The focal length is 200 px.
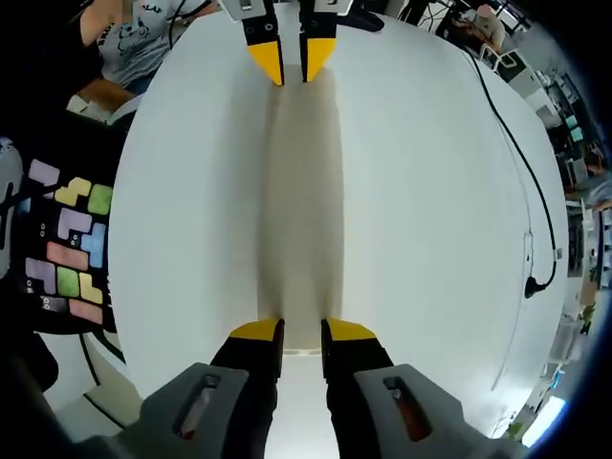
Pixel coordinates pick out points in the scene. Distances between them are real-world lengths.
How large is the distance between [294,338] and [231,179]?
0.129m

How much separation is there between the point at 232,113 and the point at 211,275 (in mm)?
146

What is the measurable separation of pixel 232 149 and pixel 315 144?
0.230 ft

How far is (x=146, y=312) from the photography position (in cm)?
13.6

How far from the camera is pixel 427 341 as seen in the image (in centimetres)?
14.7

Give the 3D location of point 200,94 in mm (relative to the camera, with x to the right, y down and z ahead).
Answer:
(-111, -145, 158)

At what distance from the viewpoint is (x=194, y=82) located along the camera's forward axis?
160 millimetres

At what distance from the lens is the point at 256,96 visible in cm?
16.0

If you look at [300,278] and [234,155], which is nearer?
[300,278]

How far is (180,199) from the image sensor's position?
0.148 metres

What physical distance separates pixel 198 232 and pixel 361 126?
169 mm

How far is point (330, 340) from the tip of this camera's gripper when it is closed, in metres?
0.047

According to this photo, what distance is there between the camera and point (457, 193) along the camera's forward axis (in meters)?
0.162

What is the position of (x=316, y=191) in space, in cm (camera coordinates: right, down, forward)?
(0.8, -2.5, 13.4)

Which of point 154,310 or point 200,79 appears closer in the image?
point 154,310

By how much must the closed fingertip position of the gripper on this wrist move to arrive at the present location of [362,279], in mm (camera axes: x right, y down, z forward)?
(35, -16, 22)

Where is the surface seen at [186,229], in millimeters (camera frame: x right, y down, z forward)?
(-96, 0, 146)

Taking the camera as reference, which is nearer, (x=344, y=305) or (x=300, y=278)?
(x=300, y=278)

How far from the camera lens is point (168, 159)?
5.92 inches

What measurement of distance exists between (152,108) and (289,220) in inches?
8.67

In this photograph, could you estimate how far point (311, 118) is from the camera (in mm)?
144

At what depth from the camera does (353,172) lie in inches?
6.18

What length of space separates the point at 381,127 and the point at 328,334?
6.93 inches

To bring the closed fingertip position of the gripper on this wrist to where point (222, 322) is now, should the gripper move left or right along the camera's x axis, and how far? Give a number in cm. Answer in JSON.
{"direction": "left", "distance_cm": 7.7}

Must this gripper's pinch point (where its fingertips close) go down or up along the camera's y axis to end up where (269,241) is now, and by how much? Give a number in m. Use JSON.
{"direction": "up", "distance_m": 0.047}
